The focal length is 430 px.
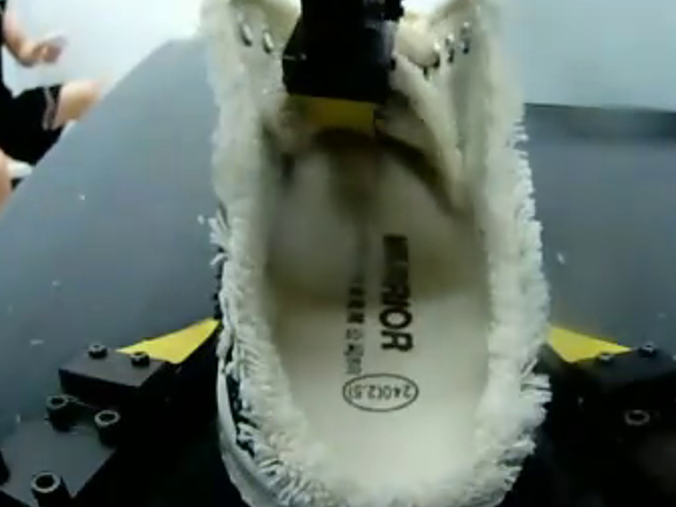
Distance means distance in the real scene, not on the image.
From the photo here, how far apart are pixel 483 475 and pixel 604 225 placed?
0.161m

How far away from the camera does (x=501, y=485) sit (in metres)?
0.072

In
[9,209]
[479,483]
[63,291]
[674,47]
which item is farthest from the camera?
[674,47]

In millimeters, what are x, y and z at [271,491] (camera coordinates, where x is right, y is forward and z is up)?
(-14, 74, -47)

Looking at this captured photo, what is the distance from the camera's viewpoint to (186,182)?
216 mm

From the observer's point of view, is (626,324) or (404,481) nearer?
(404,481)

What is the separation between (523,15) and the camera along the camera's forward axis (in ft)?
0.882

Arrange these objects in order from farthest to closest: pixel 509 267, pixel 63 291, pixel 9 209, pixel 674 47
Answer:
pixel 674 47 > pixel 9 209 > pixel 63 291 > pixel 509 267

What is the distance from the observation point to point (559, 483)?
0.091 meters

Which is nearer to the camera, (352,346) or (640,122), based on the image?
(352,346)

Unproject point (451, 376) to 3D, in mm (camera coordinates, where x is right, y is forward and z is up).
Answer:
(27, 100, -31)

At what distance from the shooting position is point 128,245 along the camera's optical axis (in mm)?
174

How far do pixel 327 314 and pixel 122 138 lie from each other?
23.2cm

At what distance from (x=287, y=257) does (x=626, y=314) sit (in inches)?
5.01

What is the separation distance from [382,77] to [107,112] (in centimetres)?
30.5

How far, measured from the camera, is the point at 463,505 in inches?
2.77

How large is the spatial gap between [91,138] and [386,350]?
0.273 meters

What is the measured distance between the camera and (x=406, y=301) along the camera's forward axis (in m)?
0.117

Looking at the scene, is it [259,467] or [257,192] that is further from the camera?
[257,192]

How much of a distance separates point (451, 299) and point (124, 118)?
298 millimetres

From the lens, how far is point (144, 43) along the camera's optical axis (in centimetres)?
134.3

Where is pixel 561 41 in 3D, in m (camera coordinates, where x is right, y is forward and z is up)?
(0.183, 0.283, 0.168)

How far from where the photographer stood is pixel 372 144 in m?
0.146
